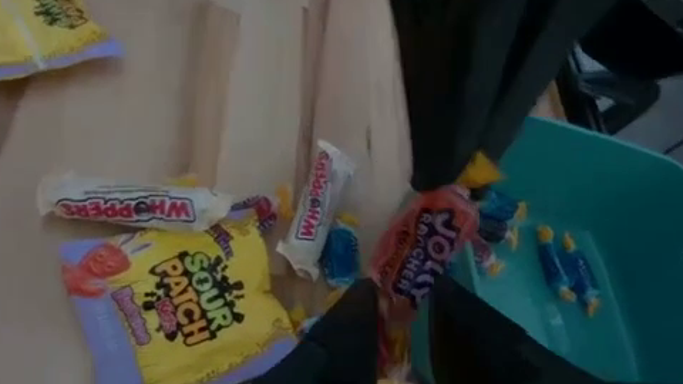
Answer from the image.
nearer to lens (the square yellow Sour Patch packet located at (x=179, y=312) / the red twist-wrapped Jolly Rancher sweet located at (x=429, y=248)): red twist-wrapped Jolly Rancher sweet
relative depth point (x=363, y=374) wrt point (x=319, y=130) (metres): -0.225
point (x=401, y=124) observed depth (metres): 0.322
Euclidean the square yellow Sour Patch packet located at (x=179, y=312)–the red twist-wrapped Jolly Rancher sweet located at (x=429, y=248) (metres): 0.129
